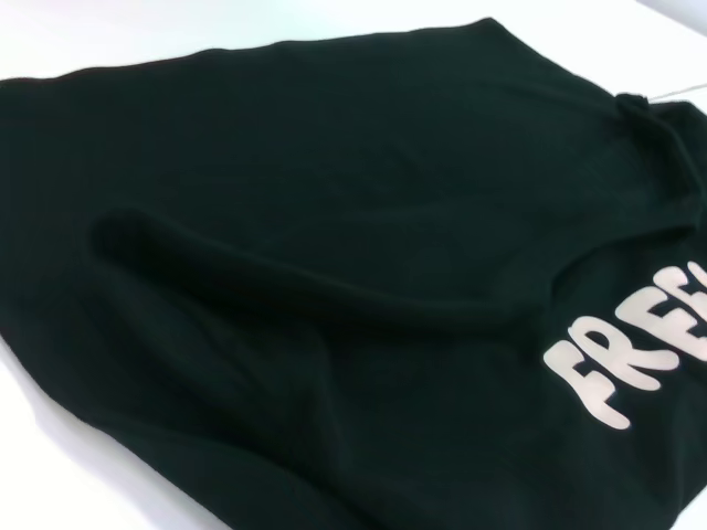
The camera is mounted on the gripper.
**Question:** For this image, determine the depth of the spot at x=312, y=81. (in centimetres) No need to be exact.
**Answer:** It's 48cm away.

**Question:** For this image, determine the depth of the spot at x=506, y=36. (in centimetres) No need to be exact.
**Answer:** The camera is 62cm from the spot at x=506, y=36.

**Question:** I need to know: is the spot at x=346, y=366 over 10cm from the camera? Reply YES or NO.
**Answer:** YES.

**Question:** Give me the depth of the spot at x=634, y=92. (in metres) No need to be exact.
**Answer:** Looks like 0.61m.

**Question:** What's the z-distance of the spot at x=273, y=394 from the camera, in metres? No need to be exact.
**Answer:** It's about 0.26m away.

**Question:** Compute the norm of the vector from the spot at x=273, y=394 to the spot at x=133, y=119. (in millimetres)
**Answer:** The distance is about 218mm.

